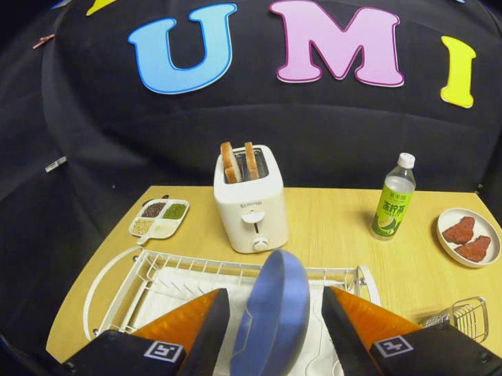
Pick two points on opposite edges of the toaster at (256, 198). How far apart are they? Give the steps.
Physical size ≈ 10.9 cm
Opposite edges: (218, 209), (282, 192)
Size in the image = sqrt((282 - 218)^2 + (209 - 192)^2) = 66 px
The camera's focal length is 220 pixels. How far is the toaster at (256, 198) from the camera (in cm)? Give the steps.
Distance = focal length * physical size / size in the image = 220 * 10.9 / 66 = 36.3 cm
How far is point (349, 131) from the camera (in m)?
0.554
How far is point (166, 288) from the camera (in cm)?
36.6
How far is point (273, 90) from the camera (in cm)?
47.9
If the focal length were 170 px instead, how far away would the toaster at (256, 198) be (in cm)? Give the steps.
Distance = focal length * physical size / size in the image = 170 * 10.9 / 66 = 28.1 cm
